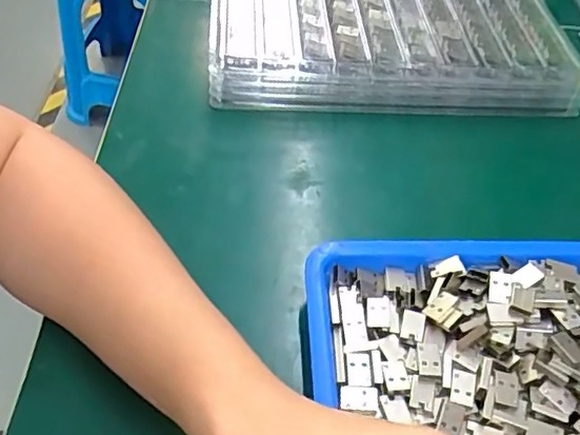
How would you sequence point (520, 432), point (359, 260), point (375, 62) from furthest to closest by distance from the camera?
point (375, 62)
point (359, 260)
point (520, 432)

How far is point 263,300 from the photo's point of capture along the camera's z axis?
346mm

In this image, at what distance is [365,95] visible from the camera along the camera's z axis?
0.455 metres

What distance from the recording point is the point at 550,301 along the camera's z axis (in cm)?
31.5

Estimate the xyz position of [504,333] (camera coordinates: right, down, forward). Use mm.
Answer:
(112, 60, 306)

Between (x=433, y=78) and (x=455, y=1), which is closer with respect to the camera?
(x=433, y=78)

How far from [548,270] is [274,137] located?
0.215 metres

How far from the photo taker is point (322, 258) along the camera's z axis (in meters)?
0.333

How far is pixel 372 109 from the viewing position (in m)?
0.465

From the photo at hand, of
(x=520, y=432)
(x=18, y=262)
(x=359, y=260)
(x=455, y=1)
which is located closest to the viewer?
(x=520, y=432)

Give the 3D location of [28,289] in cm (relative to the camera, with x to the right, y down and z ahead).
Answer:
(-13.1, 3.6, 31.1)

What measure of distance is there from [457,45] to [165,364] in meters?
0.351

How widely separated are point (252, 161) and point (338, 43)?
0.131 m

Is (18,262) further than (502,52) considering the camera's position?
No

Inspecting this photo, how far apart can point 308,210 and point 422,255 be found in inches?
3.47

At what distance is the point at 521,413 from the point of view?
0.287 meters

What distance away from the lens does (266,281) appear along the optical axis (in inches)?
13.85

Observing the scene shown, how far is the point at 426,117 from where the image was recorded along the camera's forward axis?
0.466 meters

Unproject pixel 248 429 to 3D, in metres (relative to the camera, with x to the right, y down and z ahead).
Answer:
(-0.014, 0.072, 0.204)

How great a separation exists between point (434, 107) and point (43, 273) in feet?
1.006

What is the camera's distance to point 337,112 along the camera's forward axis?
46.5cm

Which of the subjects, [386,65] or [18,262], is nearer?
[18,262]

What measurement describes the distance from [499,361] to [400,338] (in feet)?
0.170
